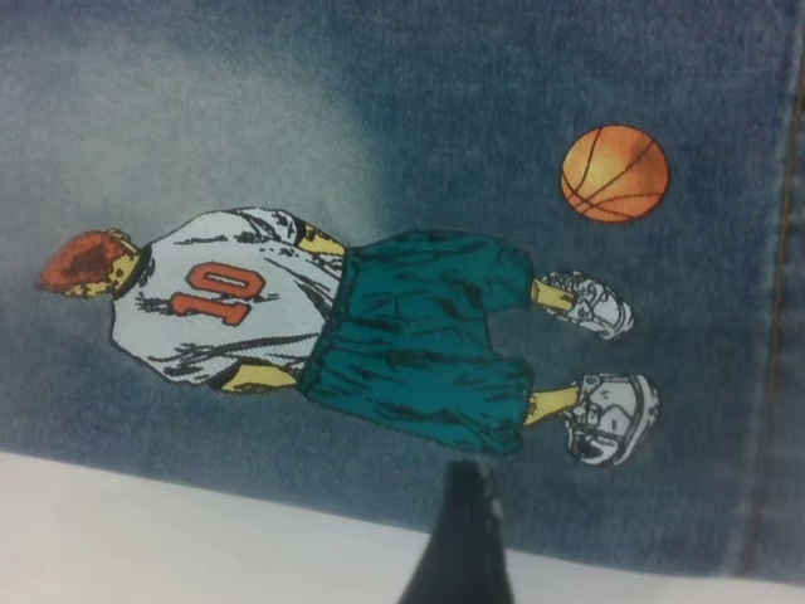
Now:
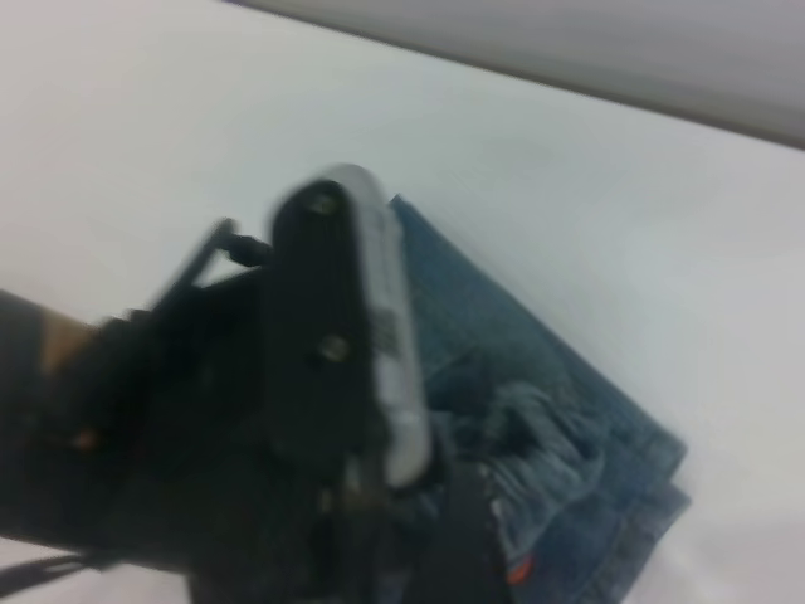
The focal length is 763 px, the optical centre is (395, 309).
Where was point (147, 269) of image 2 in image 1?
out of view
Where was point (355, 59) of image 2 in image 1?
out of view
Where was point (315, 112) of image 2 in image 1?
out of view
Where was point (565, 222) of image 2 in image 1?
out of view
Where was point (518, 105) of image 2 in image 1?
out of view
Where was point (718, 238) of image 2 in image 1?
out of view
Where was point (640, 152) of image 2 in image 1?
out of view
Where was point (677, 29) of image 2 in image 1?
out of view
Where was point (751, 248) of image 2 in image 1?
out of view
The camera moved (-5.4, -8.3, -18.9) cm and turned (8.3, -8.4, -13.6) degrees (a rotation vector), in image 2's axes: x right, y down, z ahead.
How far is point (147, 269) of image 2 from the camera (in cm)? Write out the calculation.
In image 1: out of view, so can't triangulate
Estimated depth ≈ 57.3 cm
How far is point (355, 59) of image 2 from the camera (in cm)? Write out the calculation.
In image 1: out of view, so can't triangulate
Estimated depth ≈ 58.6 cm
